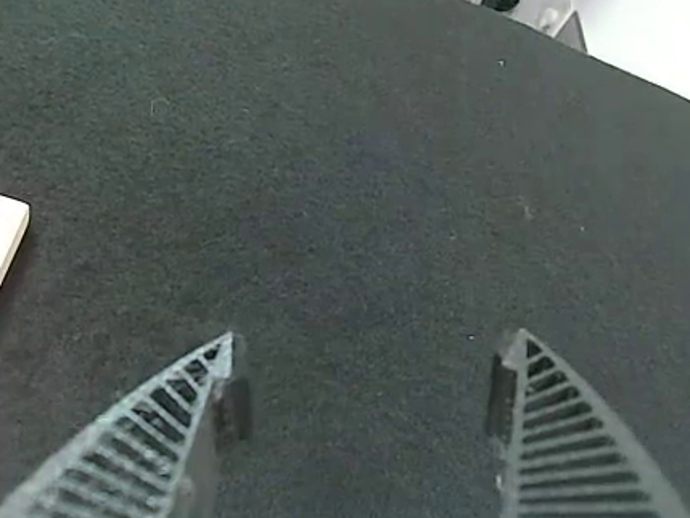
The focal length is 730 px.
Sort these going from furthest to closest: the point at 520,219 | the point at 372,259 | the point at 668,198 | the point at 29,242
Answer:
1. the point at 668,198
2. the point at 520,219
3. the point at 372,259
4. the point at 29,242

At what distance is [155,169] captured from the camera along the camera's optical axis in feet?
0.784

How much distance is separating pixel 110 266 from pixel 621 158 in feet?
0.783

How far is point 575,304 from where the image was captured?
274 mm

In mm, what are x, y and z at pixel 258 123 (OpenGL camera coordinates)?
(-32, 51, -269)

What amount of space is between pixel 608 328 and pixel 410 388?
0.089m

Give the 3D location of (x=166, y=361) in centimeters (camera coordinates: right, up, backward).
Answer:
(-5.0, -2.9, -20.3)

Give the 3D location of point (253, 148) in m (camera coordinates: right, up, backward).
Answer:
(-0.033, 0.040, -0.260)

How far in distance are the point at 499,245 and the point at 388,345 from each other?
70 mm

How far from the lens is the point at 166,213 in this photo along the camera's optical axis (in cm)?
23.1

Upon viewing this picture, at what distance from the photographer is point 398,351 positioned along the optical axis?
23.3 cm

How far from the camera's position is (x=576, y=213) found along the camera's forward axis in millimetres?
305

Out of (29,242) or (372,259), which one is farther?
(372,259)

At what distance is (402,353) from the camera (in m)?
0.233

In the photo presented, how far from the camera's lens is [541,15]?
907 millimetres

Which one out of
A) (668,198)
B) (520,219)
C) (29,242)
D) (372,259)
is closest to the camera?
(29,242)

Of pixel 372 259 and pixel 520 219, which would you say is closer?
pixel 372 259

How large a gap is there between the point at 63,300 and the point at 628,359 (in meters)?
0.192

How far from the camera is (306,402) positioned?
21.2 centimetres

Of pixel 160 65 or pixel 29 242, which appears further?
pixel 160 65

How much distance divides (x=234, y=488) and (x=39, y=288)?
7.7 centimetres

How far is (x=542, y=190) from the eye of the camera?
12.04 inches

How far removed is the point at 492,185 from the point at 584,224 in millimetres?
41
